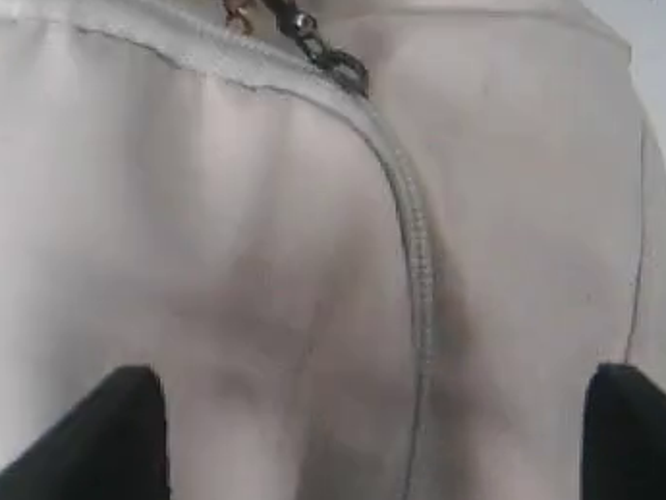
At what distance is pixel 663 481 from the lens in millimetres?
93

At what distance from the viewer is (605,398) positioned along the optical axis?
0.359 ft

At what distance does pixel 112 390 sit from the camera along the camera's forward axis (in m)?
0.108

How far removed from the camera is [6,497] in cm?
8.7
